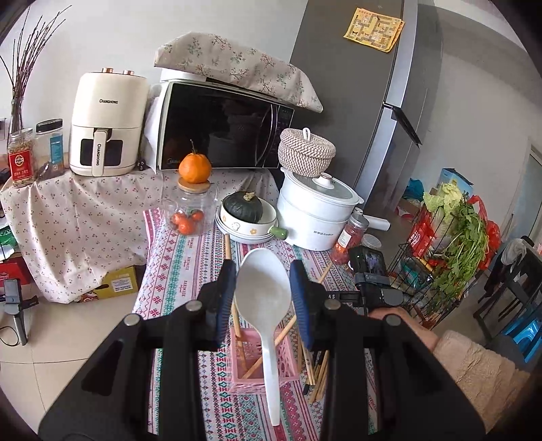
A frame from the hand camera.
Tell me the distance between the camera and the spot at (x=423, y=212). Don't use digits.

Fifty centimetres

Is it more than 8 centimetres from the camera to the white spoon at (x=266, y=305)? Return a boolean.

True

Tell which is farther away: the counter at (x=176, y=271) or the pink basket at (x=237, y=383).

The counter

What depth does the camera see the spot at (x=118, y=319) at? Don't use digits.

Fifty centimetres

